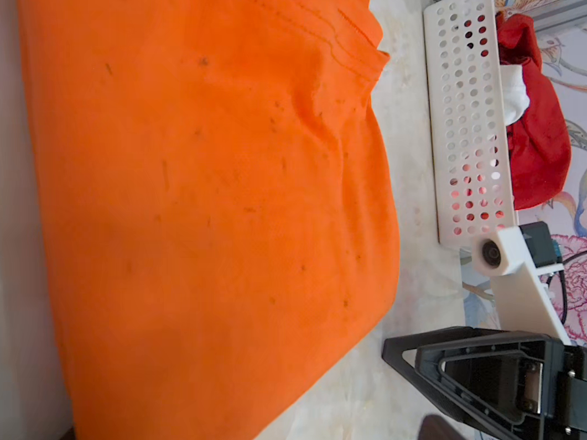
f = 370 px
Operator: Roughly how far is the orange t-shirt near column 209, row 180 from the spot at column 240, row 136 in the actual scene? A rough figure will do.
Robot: 22 millimetres
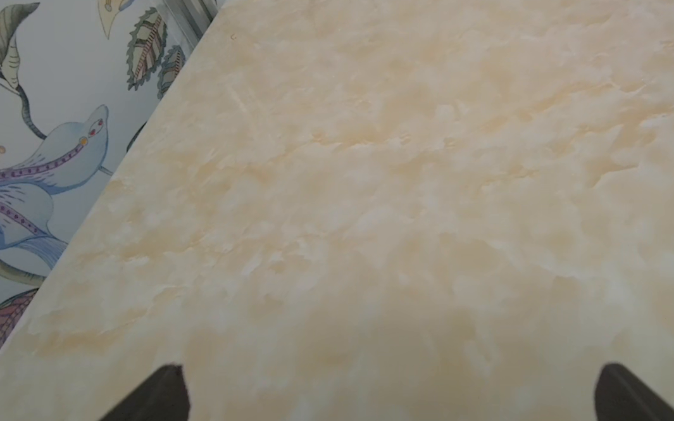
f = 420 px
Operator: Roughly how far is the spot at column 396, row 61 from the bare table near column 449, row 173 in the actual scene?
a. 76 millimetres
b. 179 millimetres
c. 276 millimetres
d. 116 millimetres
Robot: d. 116 millimetres
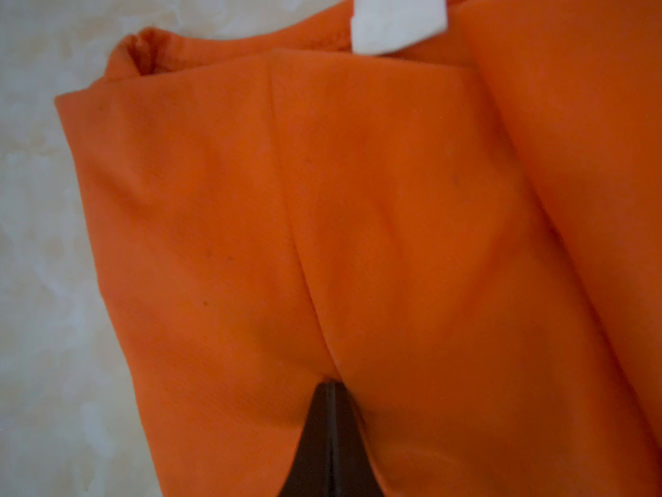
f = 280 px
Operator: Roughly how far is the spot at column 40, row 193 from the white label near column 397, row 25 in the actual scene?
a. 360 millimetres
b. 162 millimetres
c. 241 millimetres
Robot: b. 162 millimetres
